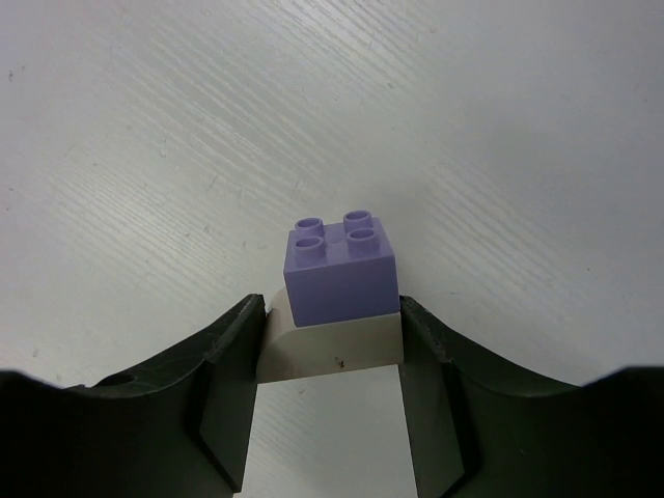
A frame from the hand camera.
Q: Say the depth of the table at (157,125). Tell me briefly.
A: Measured from the camera, the table at (157,125) is 17.6 cm away.
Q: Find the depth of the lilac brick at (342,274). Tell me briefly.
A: The z-distance from the camera to the lilac brick at (342,274) is 11.4 cm.
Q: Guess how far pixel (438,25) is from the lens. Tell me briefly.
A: From the lens, pixel (438,25) is about 15.6 cm away.
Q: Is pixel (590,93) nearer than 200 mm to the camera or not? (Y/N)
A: Y
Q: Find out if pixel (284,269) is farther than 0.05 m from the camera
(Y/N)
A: Y
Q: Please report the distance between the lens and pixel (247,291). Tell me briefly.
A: In this image, the depth of pixel (247,291) is roughly 18.6 cm.
